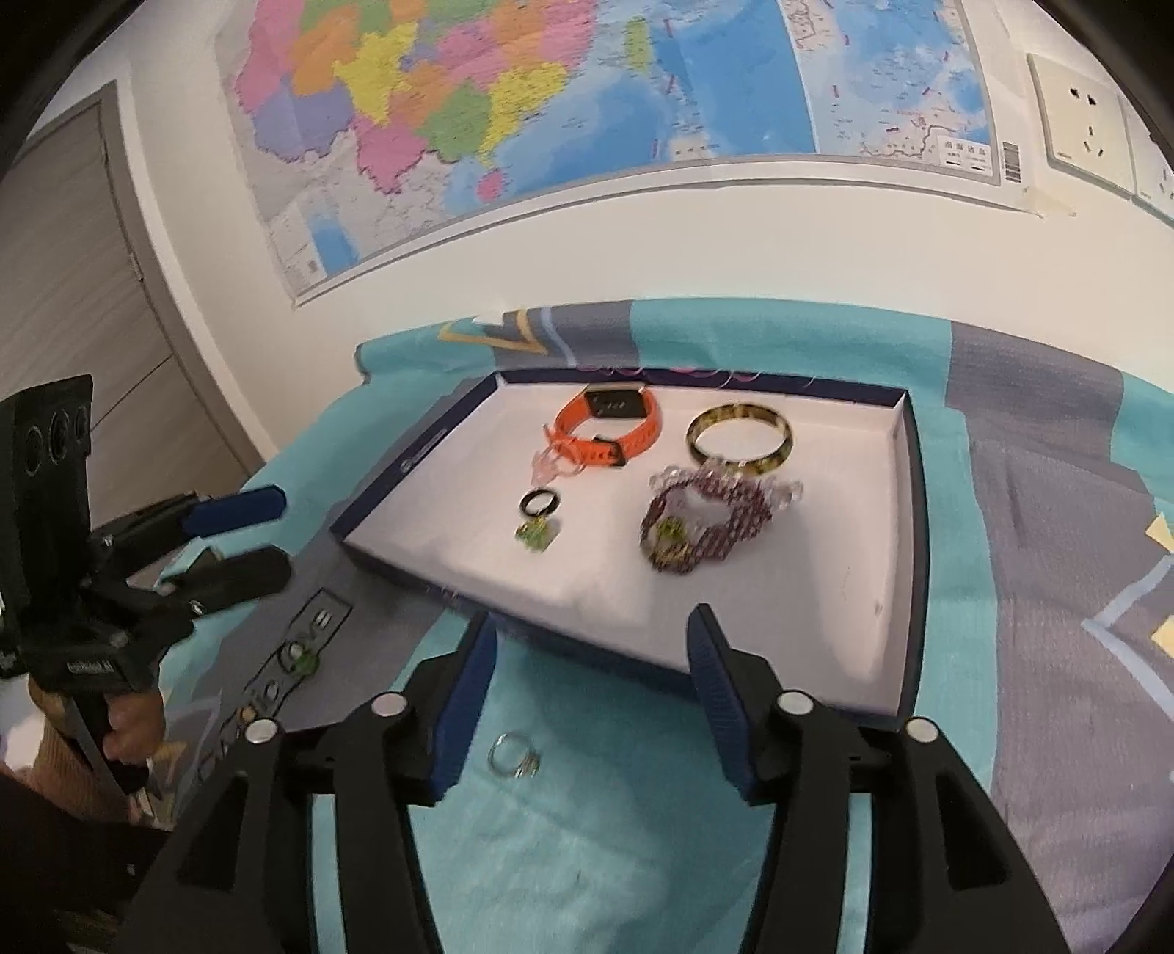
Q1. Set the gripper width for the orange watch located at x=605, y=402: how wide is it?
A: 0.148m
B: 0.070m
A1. B: 0.070m

